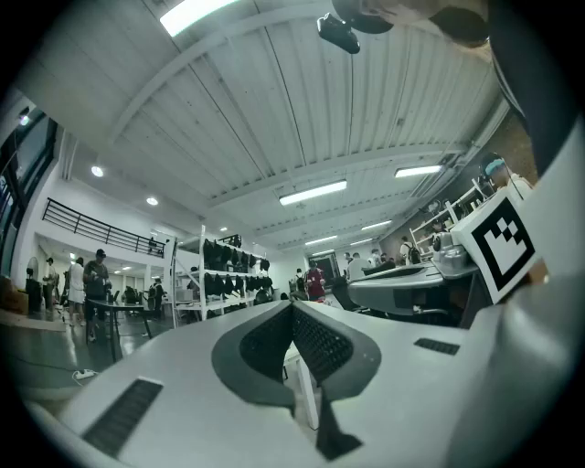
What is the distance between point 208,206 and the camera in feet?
8.18

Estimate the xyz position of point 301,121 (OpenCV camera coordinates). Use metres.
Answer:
(0.107, -1.426, 1.470)

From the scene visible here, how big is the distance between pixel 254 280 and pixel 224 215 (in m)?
1.71

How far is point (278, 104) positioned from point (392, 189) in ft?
12.16

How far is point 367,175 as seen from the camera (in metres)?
2.66

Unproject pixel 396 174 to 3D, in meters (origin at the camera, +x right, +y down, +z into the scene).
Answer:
(1.954, -1.119, 2.137)

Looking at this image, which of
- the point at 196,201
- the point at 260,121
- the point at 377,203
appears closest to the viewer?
the point at 260,121

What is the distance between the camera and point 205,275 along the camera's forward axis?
1.41m

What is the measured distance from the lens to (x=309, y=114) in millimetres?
1395

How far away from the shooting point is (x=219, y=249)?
1749 mm

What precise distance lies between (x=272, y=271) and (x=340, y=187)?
4436 mm

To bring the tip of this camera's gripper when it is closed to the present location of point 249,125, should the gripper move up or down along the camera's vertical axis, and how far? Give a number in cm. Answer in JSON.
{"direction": "up", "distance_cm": 137.4}

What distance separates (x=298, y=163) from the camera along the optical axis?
7.066 ft

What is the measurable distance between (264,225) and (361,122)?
11.501ft

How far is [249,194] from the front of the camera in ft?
7.70

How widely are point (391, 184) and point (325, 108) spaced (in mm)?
2857

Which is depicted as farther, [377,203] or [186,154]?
[377,203]

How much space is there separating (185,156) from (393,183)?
14.672 ft

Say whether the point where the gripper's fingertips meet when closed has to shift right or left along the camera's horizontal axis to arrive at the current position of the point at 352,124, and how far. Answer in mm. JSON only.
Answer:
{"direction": "right", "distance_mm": 834}

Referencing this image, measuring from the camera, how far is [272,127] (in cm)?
149.2

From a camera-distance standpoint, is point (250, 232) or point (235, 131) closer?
point (235, 131)

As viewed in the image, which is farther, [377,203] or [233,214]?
[377,203]

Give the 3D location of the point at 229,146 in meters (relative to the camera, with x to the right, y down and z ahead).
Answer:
(-0.858, -1.184, 1.613)

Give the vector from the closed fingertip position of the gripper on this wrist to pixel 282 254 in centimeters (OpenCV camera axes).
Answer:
(-42.3, 84.9, 563.4)

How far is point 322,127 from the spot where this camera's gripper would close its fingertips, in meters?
2.14

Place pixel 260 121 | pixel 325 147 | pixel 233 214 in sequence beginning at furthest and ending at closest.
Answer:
1. pixel 233 214
2. pixel 325 147
3. pixel 260 121

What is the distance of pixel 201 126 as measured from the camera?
48.37 inches
